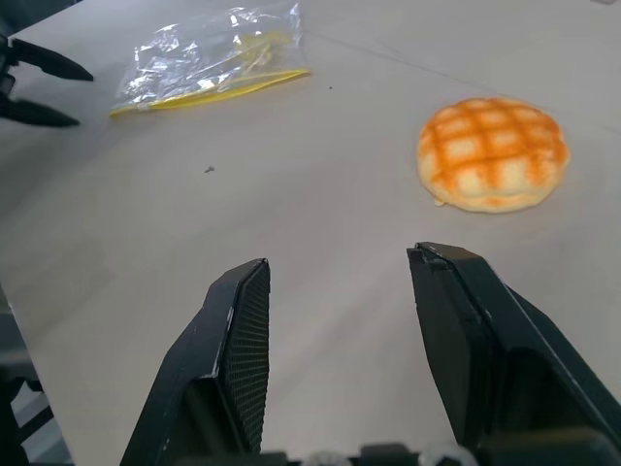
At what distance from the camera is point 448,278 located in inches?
2.88

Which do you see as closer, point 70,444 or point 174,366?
point 174,366

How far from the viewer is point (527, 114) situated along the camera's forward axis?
0.783 ft

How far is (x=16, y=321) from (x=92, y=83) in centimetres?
29.4

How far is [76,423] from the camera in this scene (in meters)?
0.20

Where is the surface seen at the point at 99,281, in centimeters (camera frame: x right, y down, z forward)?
(-14.1, 3.3, 26.0)

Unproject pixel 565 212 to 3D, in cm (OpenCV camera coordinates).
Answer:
(14.9, -1.2, 21.8)

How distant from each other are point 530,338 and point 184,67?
1.440ft

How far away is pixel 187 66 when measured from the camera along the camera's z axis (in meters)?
0.41

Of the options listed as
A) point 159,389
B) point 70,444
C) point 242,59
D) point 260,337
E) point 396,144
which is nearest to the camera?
point 159,389

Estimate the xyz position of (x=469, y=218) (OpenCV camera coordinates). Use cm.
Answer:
(9.9, -0.8, 23.1)

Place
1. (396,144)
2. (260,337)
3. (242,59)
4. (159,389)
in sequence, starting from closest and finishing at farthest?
(159,389) → (260,337) → (396,144) → (242,59)

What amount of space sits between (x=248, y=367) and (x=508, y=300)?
0.158 feet

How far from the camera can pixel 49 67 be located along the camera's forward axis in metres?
0.39

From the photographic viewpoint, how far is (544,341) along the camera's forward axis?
60mm

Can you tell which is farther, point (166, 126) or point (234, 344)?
point (166, 126)

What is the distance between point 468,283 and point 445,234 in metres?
0.17

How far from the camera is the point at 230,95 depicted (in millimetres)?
373

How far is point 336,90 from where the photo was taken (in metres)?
0.34

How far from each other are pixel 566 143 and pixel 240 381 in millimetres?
272

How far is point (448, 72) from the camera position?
326mm

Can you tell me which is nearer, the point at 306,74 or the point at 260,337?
the point at 260,337

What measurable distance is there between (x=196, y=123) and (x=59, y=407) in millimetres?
246
